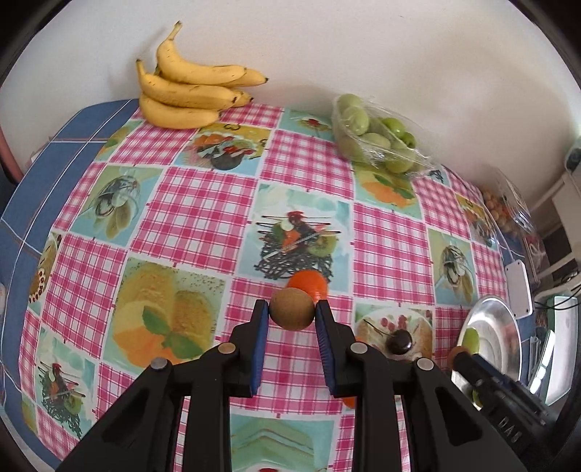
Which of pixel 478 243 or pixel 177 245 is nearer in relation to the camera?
pixel 177 245

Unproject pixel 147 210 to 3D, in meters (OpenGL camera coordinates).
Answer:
(-0.170, 0.047, -0.225)

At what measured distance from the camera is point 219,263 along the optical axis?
0.216 metres

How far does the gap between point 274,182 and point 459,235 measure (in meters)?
0.321

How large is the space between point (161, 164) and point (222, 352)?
0.283 meters

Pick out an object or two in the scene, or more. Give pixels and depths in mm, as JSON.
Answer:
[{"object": "brown kiwi", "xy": [291, 314], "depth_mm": 119}, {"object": "dark plum", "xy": [399, 341], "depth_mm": 196}, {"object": "tangerine", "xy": [308, 284], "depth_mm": 186}]

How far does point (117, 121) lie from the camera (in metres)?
0.290

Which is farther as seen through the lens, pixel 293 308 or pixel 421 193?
pixel 421 193

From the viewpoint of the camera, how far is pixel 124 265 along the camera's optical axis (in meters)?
0.192

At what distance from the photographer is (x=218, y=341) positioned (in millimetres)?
184

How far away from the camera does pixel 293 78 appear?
0.314 meters

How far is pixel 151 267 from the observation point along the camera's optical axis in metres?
0.199

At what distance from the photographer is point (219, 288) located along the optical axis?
8.09 inches

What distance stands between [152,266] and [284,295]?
0.159 meters

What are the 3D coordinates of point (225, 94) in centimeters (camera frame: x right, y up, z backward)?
(-9.3, 22.4, -25.7)

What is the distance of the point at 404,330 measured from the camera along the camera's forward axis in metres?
0.203

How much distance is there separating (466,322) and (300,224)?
0.803ft

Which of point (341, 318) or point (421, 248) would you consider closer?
point (341, 318)
